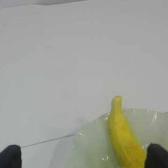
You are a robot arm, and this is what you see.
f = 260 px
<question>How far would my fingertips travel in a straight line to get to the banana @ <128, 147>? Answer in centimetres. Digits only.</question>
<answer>28.9</answer>
